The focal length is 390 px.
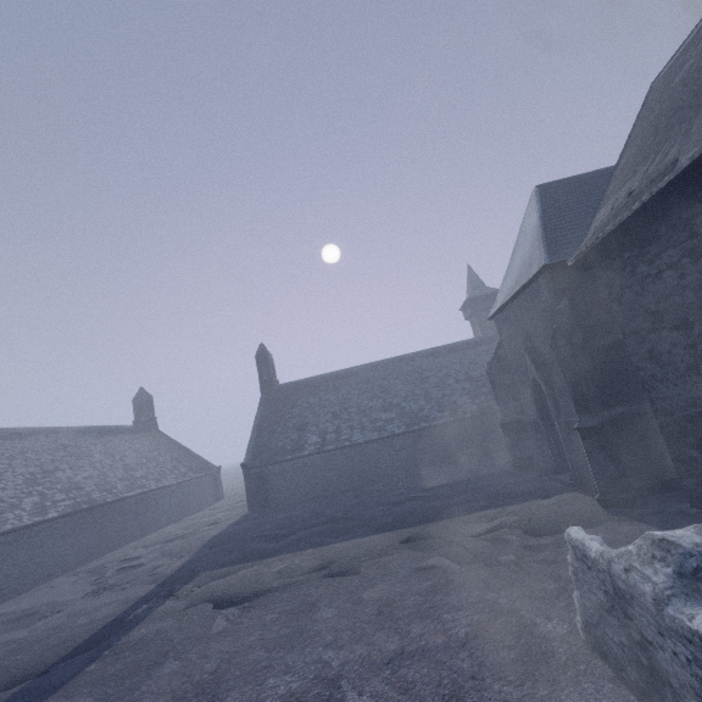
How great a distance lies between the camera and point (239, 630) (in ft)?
29.4

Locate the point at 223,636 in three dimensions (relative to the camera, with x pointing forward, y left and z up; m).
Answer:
(8.85, 2.86, -6.41)

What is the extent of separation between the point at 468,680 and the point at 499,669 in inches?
18.9

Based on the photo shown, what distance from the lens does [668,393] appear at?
9.78 metres

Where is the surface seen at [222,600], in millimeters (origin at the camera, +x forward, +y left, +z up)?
(11167, 3648, -7062)

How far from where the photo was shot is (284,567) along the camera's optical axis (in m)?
12.9

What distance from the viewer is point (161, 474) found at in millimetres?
32527

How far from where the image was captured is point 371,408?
29.6m

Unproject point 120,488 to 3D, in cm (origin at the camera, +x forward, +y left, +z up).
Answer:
(2707, 1601, -949)

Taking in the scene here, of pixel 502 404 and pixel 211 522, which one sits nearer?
pixel 502 404

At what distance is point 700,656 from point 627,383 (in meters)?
11.2

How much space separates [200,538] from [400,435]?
44.8ft

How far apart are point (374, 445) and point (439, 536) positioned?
14.8 metres

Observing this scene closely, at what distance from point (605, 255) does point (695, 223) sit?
298cm

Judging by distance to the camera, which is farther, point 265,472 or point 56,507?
point 265,472

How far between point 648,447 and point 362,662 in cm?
1042

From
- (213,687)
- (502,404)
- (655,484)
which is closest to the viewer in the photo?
(213,687)

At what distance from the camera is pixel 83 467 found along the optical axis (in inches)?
1061

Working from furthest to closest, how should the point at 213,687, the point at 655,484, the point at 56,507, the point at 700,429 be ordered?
1. the point at 56,507
2. the point at 655,484
3. the point at 700,429
4. the point at 213,687

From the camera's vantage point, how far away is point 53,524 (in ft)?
68.3

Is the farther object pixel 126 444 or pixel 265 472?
pixel 126 444

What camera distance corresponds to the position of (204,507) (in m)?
36.4

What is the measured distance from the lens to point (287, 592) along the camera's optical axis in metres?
10.6
